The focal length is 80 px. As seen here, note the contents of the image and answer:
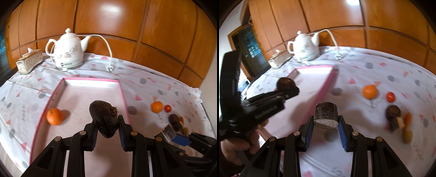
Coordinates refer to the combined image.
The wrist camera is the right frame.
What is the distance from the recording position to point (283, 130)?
0.595ft

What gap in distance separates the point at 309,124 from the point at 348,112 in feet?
0.38

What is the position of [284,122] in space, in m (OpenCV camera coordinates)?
(-0.109, 0.072, 0.198)

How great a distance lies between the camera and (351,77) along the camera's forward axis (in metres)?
0.26

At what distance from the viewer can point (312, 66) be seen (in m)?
0.32

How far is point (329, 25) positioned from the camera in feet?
1.21

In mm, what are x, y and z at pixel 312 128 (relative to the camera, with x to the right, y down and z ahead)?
(-17, 43, 102)

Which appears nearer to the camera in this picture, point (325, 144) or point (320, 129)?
point (325, 144)

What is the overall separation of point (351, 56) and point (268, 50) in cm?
123.7

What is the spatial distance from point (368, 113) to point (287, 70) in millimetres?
472

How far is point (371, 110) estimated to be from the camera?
17.4 centimetres

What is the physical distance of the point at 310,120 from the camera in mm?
103

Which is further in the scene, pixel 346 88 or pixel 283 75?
pixel 283 75

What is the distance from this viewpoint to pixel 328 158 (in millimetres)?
125

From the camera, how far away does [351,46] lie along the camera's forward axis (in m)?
0.41

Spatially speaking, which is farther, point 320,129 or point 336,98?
point 336,98

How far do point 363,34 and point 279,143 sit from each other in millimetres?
512
